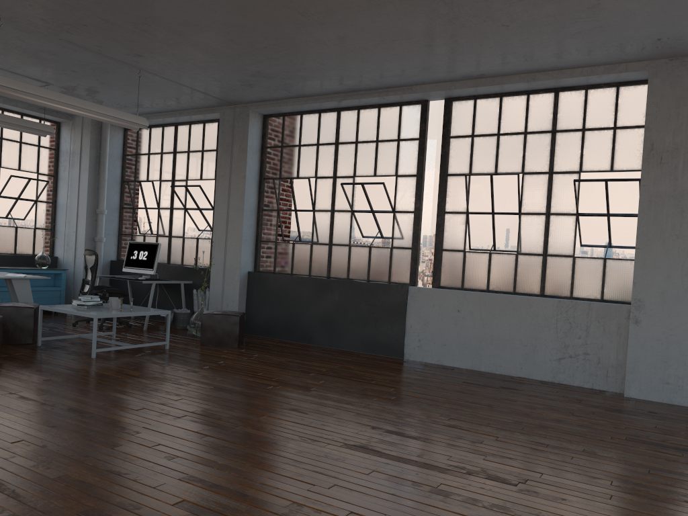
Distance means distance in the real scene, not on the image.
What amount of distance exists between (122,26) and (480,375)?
507 centimetres

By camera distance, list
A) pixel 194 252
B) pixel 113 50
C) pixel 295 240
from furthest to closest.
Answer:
pixel 194 252
pixel 295 240
pixel 113 50

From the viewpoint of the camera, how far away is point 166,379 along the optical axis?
17.3 ft

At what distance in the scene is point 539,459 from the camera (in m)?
3.69

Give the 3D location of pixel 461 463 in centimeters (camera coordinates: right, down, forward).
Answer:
(70, 112, 353)

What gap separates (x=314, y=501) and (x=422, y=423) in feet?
5.51

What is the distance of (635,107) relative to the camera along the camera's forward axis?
609 centimetres

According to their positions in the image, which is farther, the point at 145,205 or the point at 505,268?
the point at 145,205

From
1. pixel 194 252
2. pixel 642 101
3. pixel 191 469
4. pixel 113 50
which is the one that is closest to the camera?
pixel 191 469

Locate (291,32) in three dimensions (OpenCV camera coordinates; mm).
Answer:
(-490, -2278, 5605)

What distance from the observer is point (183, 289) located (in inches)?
350

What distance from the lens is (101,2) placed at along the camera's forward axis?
519 cm

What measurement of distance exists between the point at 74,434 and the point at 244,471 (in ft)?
3.87

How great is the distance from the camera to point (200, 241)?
30.4 feet

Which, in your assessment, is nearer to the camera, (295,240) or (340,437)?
(340,437)

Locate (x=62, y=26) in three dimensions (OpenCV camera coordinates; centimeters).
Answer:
(-276, -243, 583)

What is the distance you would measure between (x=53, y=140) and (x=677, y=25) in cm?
918

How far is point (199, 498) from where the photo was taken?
9.17 ft

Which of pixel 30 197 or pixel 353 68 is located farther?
pixel 30 197

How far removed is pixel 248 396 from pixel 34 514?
2403 mm

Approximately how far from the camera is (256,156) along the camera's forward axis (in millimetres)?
8526

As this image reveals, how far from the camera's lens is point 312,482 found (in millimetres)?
3084

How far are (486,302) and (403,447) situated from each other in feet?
10.8
